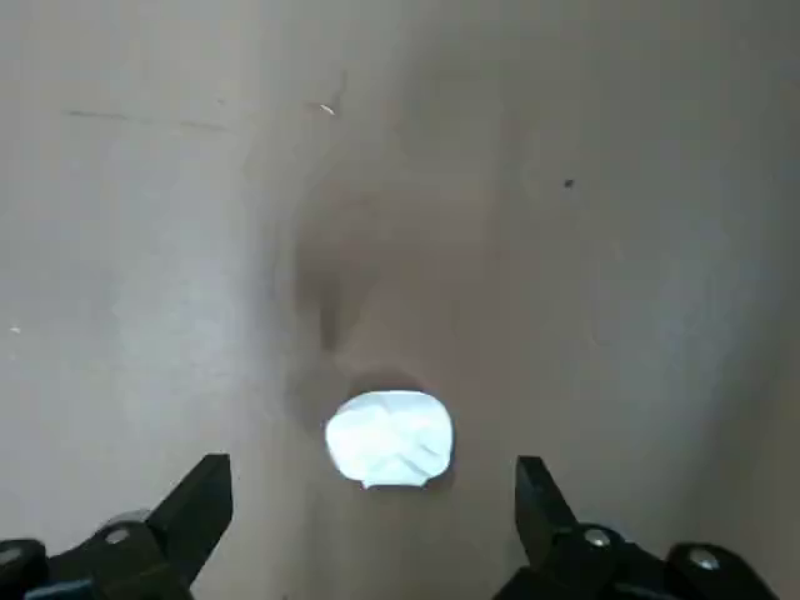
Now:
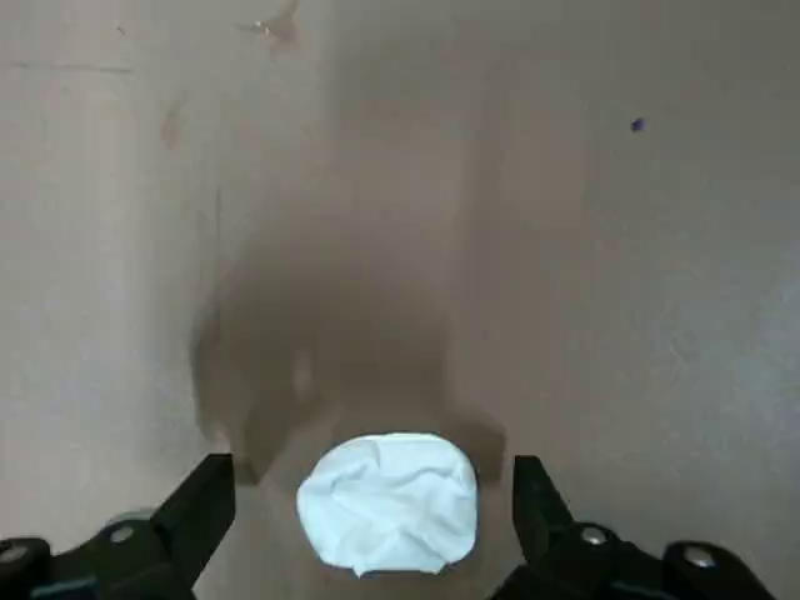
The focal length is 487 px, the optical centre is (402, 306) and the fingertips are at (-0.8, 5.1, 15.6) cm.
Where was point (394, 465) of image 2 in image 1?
[394, 411]
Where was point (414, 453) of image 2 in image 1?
[408, 404]
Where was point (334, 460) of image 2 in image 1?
[352, 406]
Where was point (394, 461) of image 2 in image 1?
[394, 409]
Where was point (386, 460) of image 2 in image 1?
[389, 408]
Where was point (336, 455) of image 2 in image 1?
[354, 403]
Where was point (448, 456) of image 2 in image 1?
[432, 407]
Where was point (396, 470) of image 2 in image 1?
[396, 415]
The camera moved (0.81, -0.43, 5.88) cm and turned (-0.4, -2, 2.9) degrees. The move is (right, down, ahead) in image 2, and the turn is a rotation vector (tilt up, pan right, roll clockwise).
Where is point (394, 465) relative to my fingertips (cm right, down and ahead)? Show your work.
Match in image 1: (394, 411)
Lens distortion: small
Without the rotation = (394, 411) rotated by (0.4, 2, -2.9) degrees = (416, 407)
Disparity in y = 407 - 465 = -58 px
Pixels from centre = 407 - 306 = 101 px
Depth = (focal length × move down - pixels from centre × move ahead) / disparity = (487 × (-0.43) - 101 × 5.88) / (-58) = (-209.41 - 593.88) / (-58) = -803.29 / (-58) = 13.8 cm
Right of the camera = (x - centre x) × depth / focal length = (394 - 402) × 13.8 / 487 = -0.2 cm
Down from the camera = (y - centre y) × depth / focal length = (465 - 306) × 13.8 / 487 = 4.5 cm
From the fingertips = (right, down, depth) - fingertips = (-0.2, 4.5, 13.8) - (-0.8, 5.1, 15.6) = (0.6, -0.6, -1.8) cm
Would closing now pinch that exact spot? yes
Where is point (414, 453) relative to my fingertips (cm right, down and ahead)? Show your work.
Match in image 1: (408, 404)
Lens distortion: small
Without the rotation = (408, 404) rotated by (0.4, 2, -2.9) degrees = (430, 400)
Disparity in y = 400 - 453 = -53 px
Pixels from centre = 400 - 306 = 94 px
Depth = (focal length × move down - pixels from centre × move ahead) / disparity = (487 × (-0.43) - 94 × 5.88) / (-53) = (-209.41 - 552.72) / (-53) = -762.13 / (-53) = 14.4 cm
Right of the camera = (x - centre x) × depth / focal length = (414 - 402) × 14.4 / 487 = 0.4 cm
Down from the camera = (y - centre y) × depth / focal length = (453 - 306) × 14.4 / 487 = 4.3 cm
From the fingertips = (right, down, depth) - fingertips = (0.4, 4.3, 14.4) - (-0.8, 5.1, 15.6) = (1.2, -0.8, -1.2) cm
Would closing now pinch that exact spot? yes
